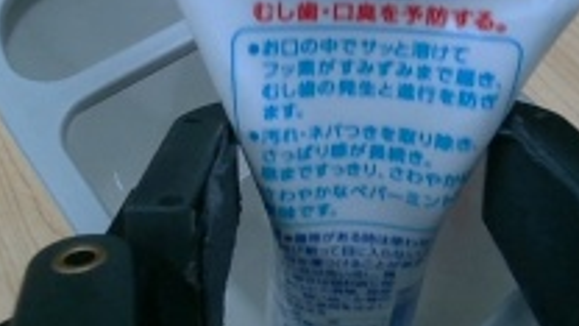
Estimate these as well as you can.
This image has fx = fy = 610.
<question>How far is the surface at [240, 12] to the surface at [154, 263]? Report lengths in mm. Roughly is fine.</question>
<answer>33 mm</answer>
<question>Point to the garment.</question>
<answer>The camera can't see the garment from here.</answer>
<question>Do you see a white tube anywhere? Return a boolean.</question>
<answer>true</answer>
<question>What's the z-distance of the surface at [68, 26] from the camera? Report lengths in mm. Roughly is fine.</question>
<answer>130 mm</answer>
